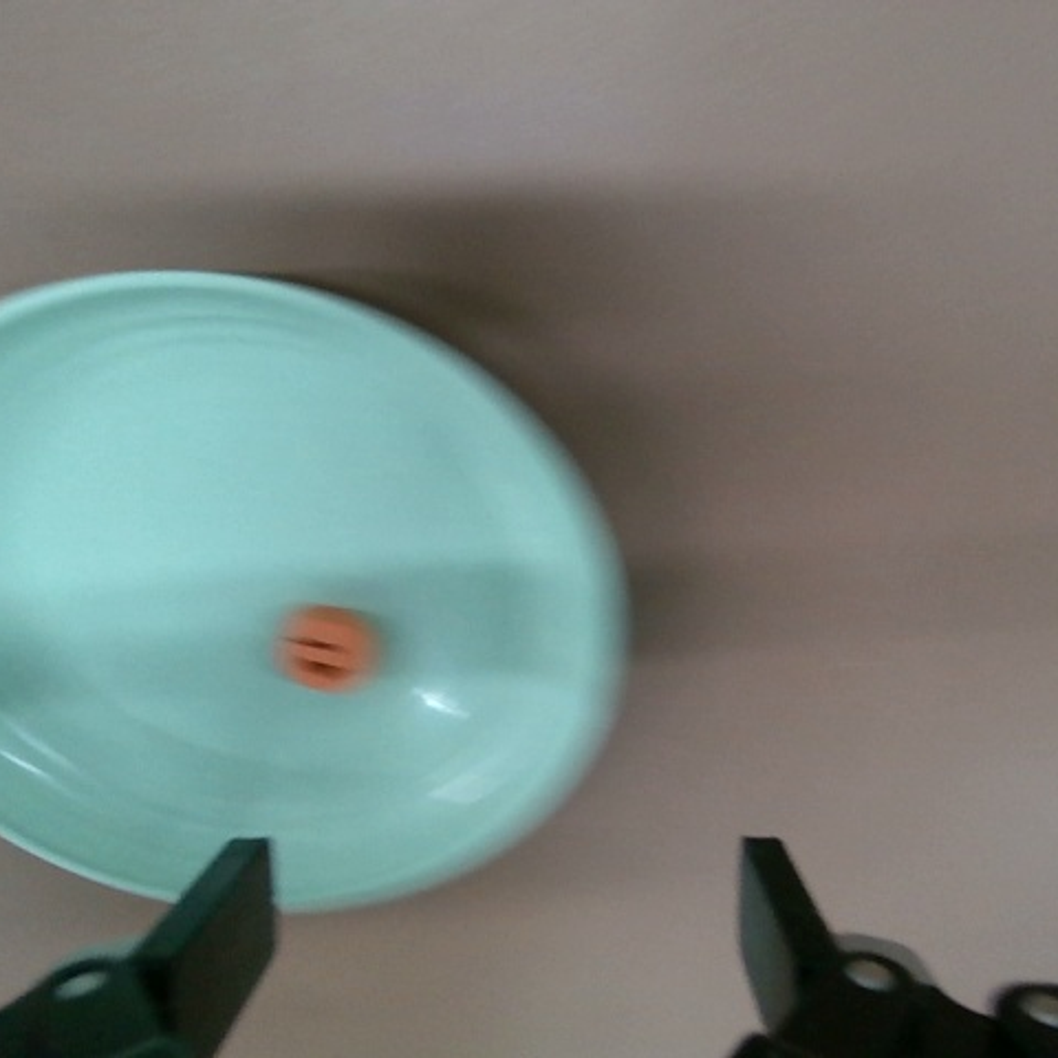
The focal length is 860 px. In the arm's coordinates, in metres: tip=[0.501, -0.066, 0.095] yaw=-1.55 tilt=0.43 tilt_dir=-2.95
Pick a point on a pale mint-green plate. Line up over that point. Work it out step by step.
Pale mint-green plate: pixel (115, 463)
Where the gripper would land: (499, 595)
Offset right in the image: about -0.097 m
Offset up in the image: about 0.045 m
Image right, in the arm's axes = (cos(yaw), sin(yaw)) = (cos(-1.55), sin(-1.55)) = (0.021, -1.000)
Image up, in the arm's axes = (-sin(yaw), cos(yaw)) = (1.000, 0.021)
Move = offset right * image right + offset up * image up = -0.097 * (0.021, -1.000) + 0.045 * (1.000, 0.021) = (0.043, 0.098) m
Target = tip + move = (0.501, -0.066) + (0.043, 0.098) = (0.544, 0.032) m
Distance to move = sqrt(0.043^2 + 0.098^2) = 0.107 m
Lined up before moving (within 0.02 m)? 0.107 >= 0.02, so no
